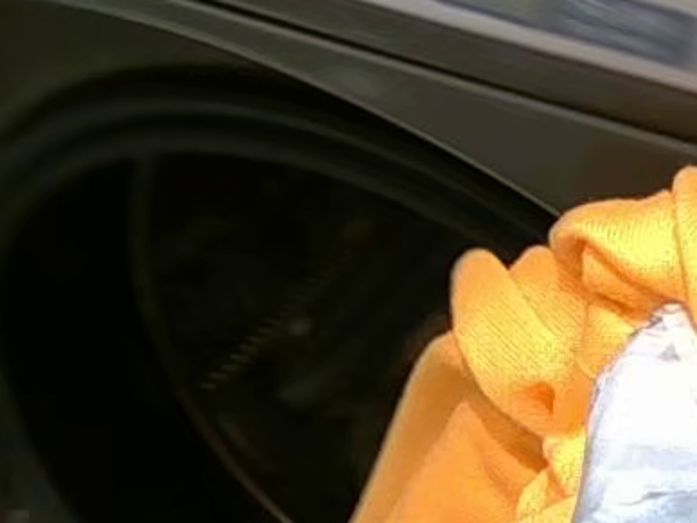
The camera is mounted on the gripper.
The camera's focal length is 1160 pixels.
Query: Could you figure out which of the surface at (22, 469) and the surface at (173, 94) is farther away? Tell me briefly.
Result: The surface at (22, 469) is further away.
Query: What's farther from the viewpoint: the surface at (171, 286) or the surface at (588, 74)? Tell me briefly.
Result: It would be the surface at (171, 286).
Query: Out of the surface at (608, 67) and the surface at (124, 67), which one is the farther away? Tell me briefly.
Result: The more distant is the surface at (124, 67).
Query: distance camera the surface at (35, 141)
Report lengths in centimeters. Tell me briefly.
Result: I'd say 50.1 centimetres.
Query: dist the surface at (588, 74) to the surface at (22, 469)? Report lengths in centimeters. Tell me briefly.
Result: Close to 48.0 centimetres.
